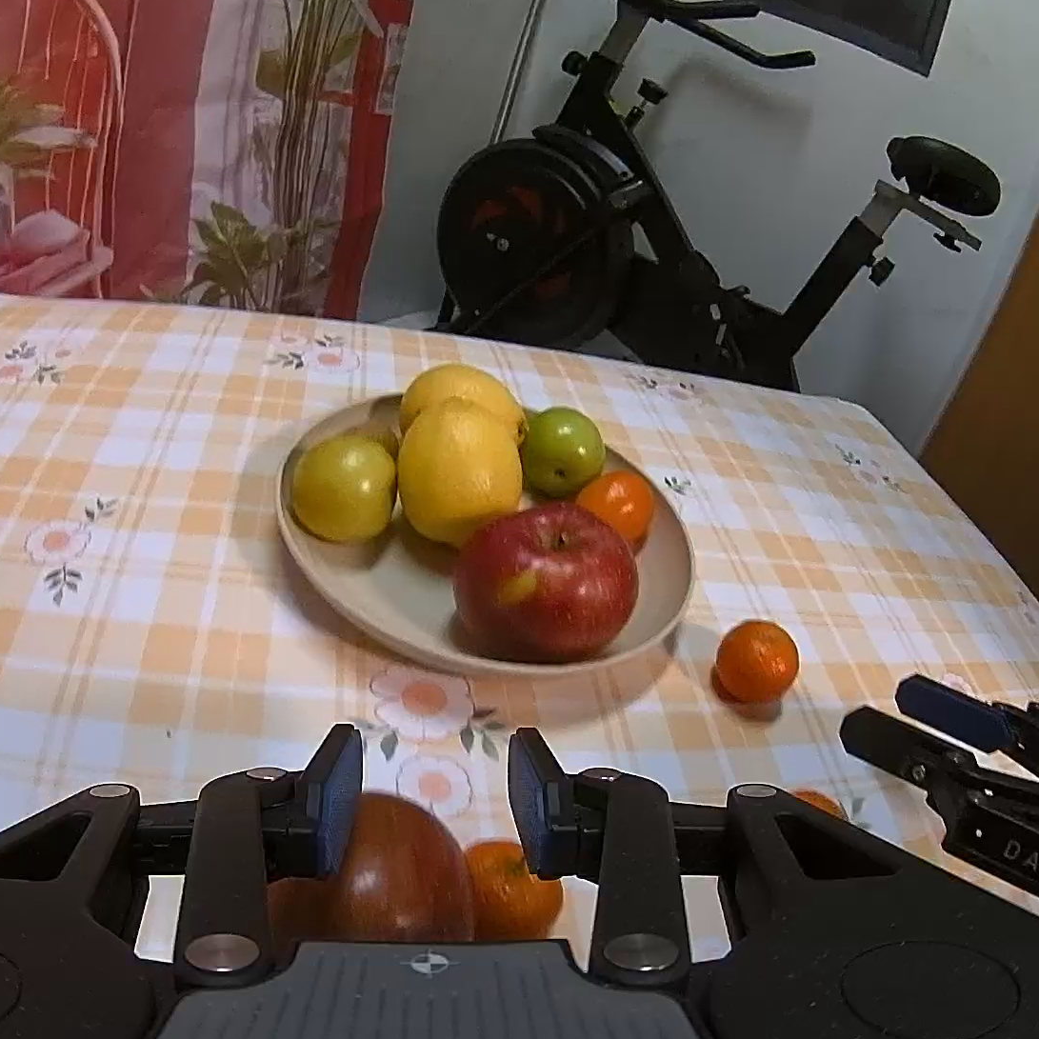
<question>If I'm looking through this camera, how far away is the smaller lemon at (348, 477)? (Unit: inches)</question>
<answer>11.5 inches</answer>
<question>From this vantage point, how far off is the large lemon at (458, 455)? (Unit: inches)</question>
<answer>11.6 inches</answer>
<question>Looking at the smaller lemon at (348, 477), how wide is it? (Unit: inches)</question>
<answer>1.7 inches</answer>
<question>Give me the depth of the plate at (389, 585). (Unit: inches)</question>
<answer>12.0 inches</answer>
